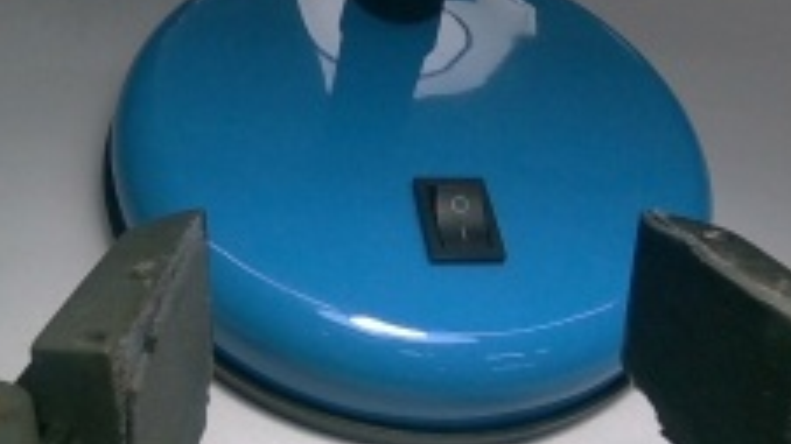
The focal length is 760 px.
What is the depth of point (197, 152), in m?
0.157
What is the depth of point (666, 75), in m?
0.233
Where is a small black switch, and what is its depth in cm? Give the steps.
Location: (460, 225)
Endpoints: (421, 220), (495, 220)
Apparent size = 495 - 421 = 74 px
True size ~ 1.5 cm
Depth = focal length * true size / apparent size = 760 * 1.5 / 74 = 15.4 cm
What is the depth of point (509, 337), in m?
0.142
